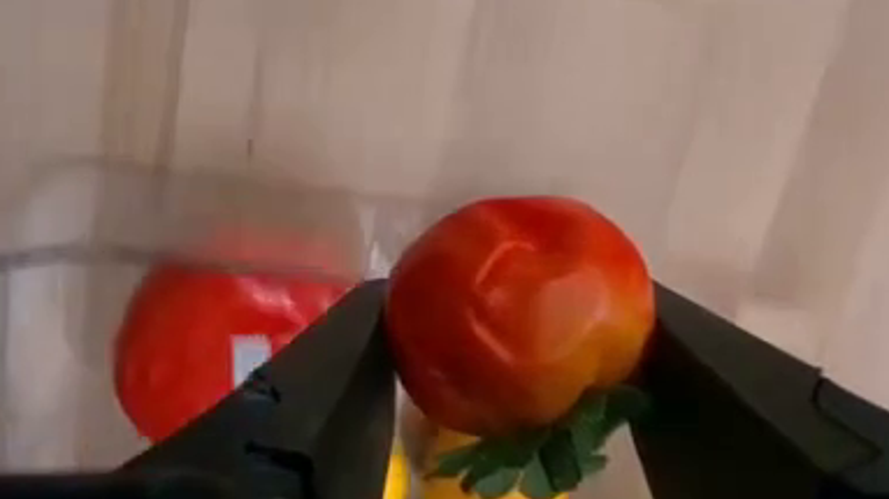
For my lab report, what is the width of the red tomato @ 518,321? Tell me briefly. Answer: 3.2 centimeters or so.
